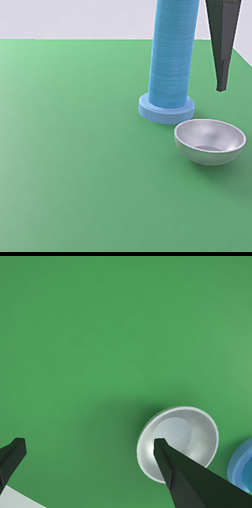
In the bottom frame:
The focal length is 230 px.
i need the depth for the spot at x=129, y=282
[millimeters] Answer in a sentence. The range from the camera to the spot at x=129, y=282 is 237 mm.
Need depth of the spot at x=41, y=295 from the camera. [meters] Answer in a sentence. From where the picture was taken, the spot at x=41, y=295 is about 0.231 m away.
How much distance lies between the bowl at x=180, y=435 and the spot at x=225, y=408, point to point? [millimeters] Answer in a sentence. The bowl at x=180, y=435 and the spot at x=225, y=408 sit about 69 mm from each other.
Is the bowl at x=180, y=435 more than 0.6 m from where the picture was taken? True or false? False.
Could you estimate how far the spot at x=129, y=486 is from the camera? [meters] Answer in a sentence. From the viewpoint of this photo, the spot at x=129, y=486 is 0.285 m away.
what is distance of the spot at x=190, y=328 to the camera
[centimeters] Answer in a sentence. The camera is separated from the spot at x=190, y=328 by 25.3 cm.
